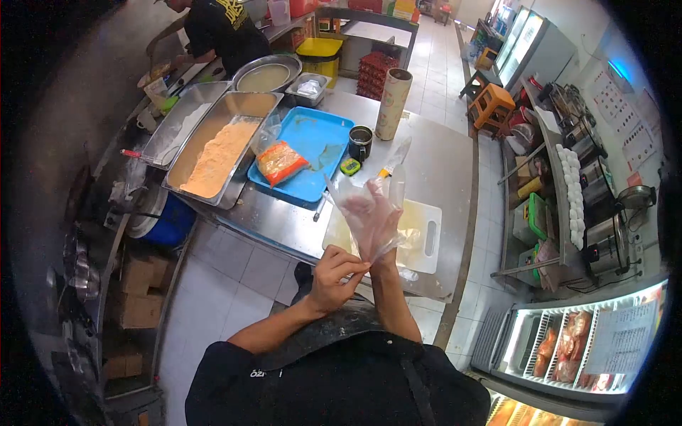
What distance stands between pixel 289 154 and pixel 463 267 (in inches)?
55.36

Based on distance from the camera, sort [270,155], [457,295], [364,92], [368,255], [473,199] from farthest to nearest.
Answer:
[364,92] > [473,199] > [457,295] > [270,155] > [368,255]

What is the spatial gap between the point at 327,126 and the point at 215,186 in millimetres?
535

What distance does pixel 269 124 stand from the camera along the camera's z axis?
2.363 ft

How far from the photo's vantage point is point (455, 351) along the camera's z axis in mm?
1277

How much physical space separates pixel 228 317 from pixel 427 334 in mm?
1497

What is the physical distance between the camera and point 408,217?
0.75 m

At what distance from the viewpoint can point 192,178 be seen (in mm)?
740

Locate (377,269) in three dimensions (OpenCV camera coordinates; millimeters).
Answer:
(56, 86, 358)

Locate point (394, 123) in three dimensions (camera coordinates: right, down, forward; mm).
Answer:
(191, -364, 765)

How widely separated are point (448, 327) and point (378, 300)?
1384 mm

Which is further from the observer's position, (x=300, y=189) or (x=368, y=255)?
(x=300, y=189)

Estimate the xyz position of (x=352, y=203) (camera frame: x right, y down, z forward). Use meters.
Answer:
(0.014, -0.025, 0.383)

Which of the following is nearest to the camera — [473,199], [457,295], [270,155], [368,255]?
[368,255]

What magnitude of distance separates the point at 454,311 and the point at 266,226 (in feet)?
5.38

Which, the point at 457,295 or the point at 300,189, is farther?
the point at 457,295

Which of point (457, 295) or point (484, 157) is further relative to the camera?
point (484, 157)

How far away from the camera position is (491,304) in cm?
132.1

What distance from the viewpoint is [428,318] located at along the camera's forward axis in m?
1.37

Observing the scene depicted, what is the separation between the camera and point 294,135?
84.0 cm

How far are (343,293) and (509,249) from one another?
1.68 meters

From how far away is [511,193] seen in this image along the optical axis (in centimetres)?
150.7

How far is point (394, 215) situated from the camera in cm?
32.8
